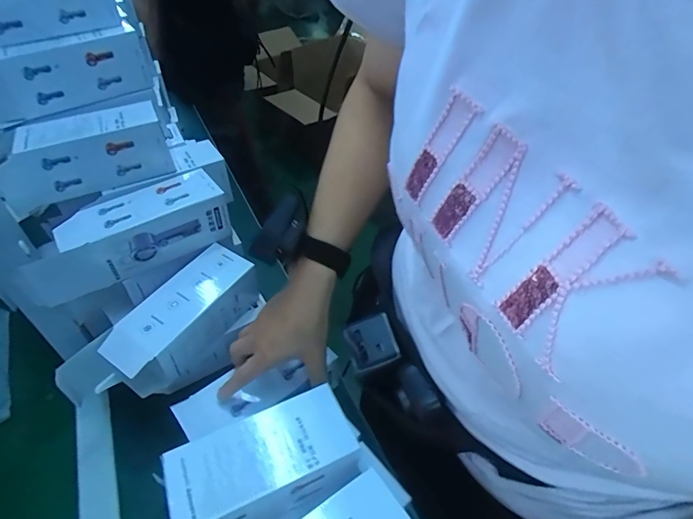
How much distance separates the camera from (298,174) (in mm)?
2036

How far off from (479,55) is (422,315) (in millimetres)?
196

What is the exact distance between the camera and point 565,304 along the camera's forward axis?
152 millimetres

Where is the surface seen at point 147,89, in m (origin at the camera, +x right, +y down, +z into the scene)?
(-0.268, -0.229, 0.536)

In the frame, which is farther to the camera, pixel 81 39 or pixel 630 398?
pixel 81 39

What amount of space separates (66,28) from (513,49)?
53.8 centimetres

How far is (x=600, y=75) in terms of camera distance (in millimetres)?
145

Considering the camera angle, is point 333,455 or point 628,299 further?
point 333,455

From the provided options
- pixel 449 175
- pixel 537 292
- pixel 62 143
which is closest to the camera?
pixel 537 292

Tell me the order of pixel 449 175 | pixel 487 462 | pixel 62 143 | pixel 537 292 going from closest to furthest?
pixel 537 292, pixel 449 175, pixel 487 462, pixel 62 143

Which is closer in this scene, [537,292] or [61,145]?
[537,292]

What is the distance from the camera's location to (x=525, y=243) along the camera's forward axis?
6.67 inches

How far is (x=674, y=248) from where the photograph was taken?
0.13 m

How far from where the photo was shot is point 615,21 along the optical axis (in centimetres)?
14.0

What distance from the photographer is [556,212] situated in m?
0.16

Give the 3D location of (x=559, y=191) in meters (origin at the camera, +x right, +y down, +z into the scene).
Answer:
(0.080, -0.026, 0.161)

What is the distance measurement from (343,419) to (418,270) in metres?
0.17

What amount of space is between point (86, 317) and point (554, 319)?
54.7 centimetres

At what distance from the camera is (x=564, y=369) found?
153 millimetres

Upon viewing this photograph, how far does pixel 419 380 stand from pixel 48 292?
0.40 metres

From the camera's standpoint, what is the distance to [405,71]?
8.53 inches

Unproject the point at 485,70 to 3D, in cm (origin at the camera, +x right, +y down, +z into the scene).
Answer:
(5.5, -7.6, 17.0)

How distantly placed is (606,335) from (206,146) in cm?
55.7
